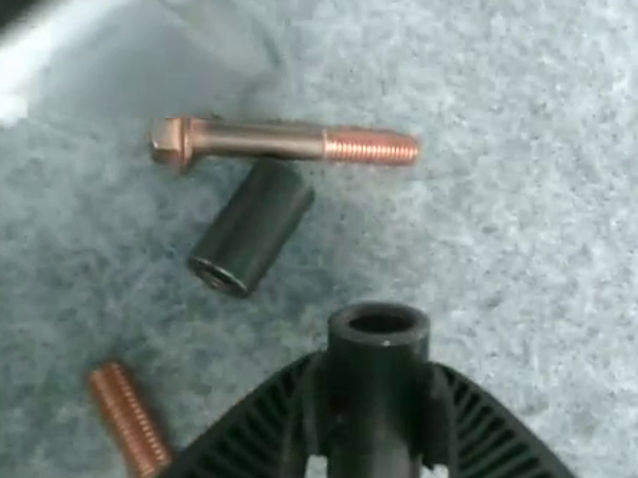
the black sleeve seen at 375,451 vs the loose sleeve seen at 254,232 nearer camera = black sleeve
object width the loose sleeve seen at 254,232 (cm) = 1.8
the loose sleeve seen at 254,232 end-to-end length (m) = 0.038
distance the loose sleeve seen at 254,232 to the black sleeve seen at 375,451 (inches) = 2.7
